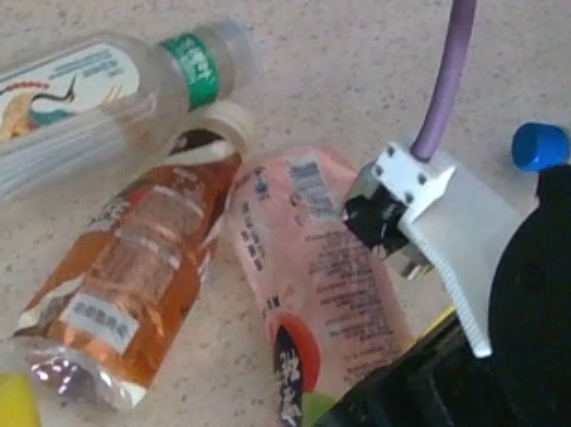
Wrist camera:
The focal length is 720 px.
Straight-line distance, the orange bottle at pixel [131, 265] to the spot at [98, 6]: 0.191 metres.
The distance of the spot at [258, 378] from the spot at [407, 260] is about 0.129 metres.
The distance from the camera to the spot at [258, 378] minus the distance to the orange bottle at pixel [131, 265] comes out to 0.053 metres.
